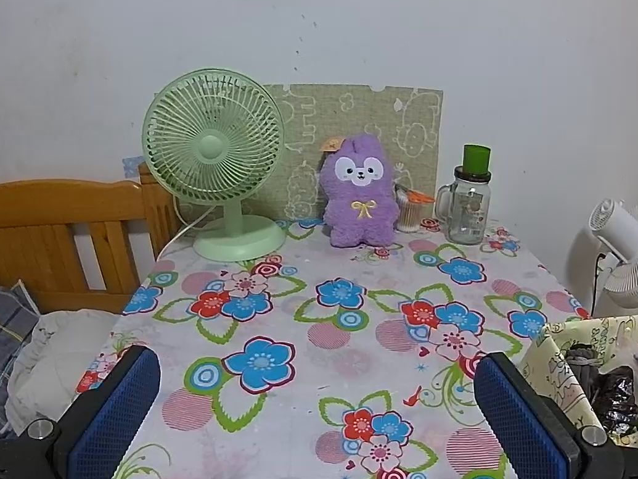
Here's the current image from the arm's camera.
- Sweeping your eyes across this photo in one direction, from which side, right or left, should you start so that the green lid is seen before the purple plush toy?
a) right b) left
- a) right
- Which side of centre, right or left, is the only one the green lid is present in?
a) right b) left
- a) right
